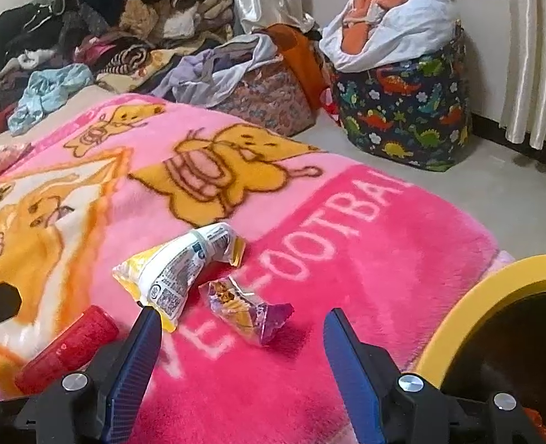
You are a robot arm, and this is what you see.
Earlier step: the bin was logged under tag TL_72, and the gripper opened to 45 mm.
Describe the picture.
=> Dark gripper fingers hover over a pink blanket with cartoon figures and lettering, where crumpled wrappers and a red cylindrical object lie, with a yellow-rimmed container at the right and piles of clothes and a dinosaur-print hamper behind.
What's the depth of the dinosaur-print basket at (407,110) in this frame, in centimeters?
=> 102.1
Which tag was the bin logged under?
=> The bin was logged under tag TL_72.
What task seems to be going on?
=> The gripper seems to be picking up small items, such as crumpled wrappers, from a pink blanket.
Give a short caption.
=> A gripper reaches toward a crumpled wrapper on a bright pink blanket.
